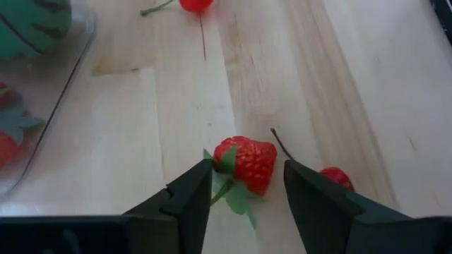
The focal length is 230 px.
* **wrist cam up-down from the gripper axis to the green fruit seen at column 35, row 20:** up: 69 millimeters
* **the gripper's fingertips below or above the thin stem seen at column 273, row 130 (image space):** below
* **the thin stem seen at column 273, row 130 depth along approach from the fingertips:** 28 millimeters
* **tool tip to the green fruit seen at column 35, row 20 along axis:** 37 millimeters
